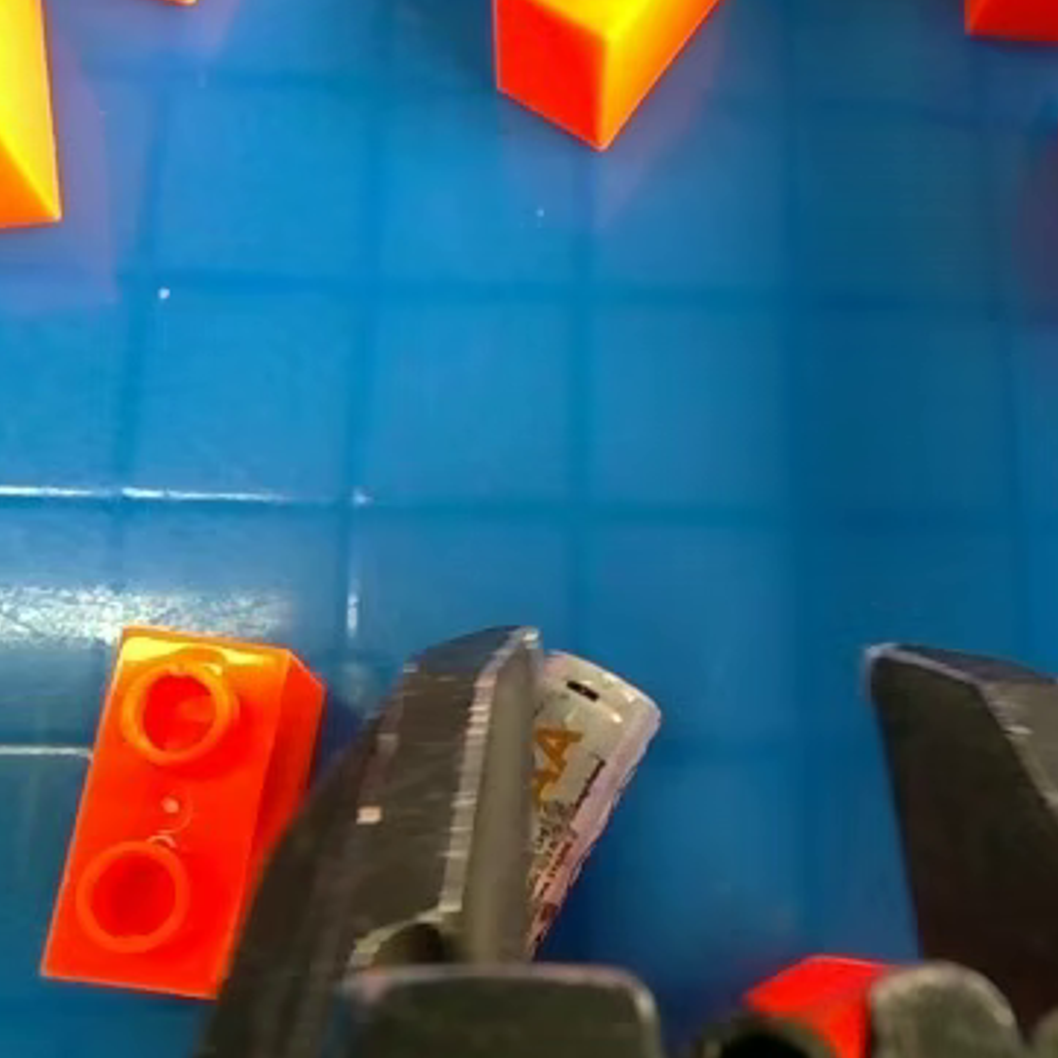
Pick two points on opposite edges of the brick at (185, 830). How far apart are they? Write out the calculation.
Actual size ~ 3.0 cm
Endpoints: (147, 992), (230, 642)
Size in pixels = sqrt((230 - 147)**2 + (992 - 642)**2) = 360 px
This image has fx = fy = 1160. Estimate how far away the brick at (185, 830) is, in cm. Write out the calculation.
Distance = focal length * actual size / size in pixels = 1160 * 3.0 / 360 = 9.7 cm
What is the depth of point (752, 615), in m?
0.123
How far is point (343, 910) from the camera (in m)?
0.067
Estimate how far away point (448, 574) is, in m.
0.121
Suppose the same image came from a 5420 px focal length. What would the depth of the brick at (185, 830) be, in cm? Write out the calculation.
Distance = focal length * actual size / size in pixels = 5420 * 3.0 / 360 = 45.2 cm
